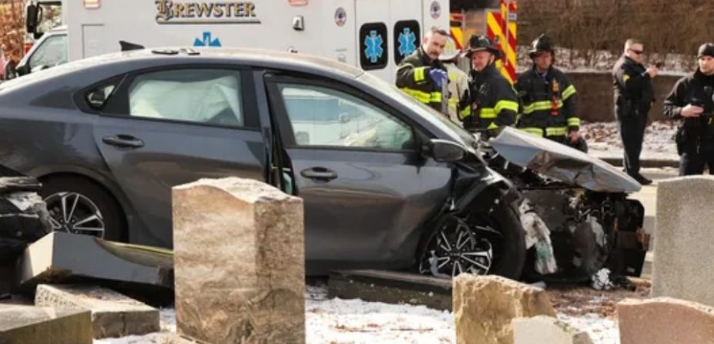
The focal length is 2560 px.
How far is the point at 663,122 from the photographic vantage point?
37.2m

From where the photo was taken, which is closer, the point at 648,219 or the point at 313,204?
the point at 313,204

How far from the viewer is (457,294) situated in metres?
11.9

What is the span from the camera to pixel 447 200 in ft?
48.8

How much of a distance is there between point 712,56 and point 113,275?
369 inches

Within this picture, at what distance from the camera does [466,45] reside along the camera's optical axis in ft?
100

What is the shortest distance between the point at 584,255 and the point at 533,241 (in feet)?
1.45

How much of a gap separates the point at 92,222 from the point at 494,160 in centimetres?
267

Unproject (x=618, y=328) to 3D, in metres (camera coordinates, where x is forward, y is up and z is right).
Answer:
(12.84, -0.79, 1.31)

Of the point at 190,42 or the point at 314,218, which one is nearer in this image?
the point at 314,218

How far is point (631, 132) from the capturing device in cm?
2631

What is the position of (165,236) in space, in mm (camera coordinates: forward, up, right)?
(14618, -370, -1097)

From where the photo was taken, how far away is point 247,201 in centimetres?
1004

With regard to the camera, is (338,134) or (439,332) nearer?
(439,332)

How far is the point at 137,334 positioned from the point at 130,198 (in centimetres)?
276

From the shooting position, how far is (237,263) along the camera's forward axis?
10224mm

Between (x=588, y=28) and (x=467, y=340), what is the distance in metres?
29.0

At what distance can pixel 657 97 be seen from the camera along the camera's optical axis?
37.4 metres

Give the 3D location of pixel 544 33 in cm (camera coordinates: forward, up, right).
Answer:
(4120, 223, 301)

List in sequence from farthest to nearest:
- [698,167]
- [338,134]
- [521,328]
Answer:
[698,167] → [338,134] → [521,328]

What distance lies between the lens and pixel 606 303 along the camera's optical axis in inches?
576

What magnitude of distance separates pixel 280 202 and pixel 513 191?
199 inches

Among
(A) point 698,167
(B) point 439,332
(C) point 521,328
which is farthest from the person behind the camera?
(A) point 698,167
